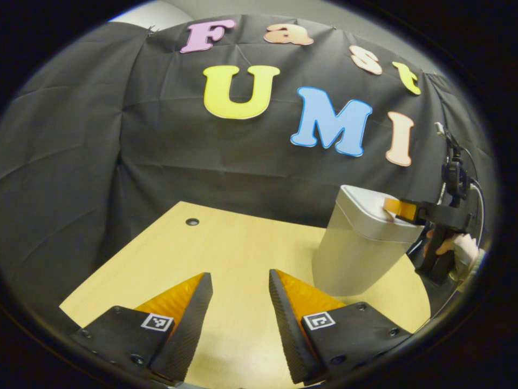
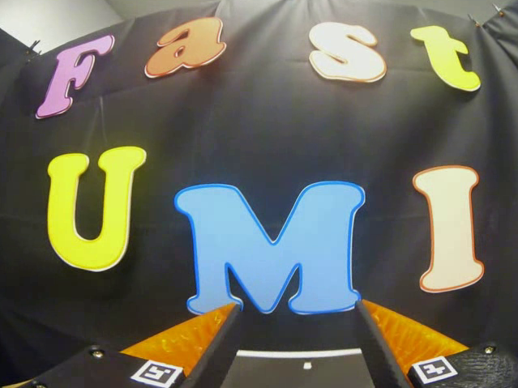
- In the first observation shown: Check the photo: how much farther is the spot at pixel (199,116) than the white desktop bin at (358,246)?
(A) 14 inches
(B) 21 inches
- A
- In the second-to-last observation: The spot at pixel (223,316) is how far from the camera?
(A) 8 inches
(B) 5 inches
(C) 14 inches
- C
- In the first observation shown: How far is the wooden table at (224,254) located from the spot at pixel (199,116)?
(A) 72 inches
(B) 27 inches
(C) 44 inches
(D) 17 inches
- B
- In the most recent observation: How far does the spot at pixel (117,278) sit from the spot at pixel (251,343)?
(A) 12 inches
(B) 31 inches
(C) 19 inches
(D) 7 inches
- A
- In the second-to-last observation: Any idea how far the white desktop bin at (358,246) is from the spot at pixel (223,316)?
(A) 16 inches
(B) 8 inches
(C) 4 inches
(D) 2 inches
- A
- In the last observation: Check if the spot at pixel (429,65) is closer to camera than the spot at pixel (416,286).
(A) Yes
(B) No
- B
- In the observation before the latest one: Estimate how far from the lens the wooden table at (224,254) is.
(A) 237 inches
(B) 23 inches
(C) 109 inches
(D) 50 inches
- B
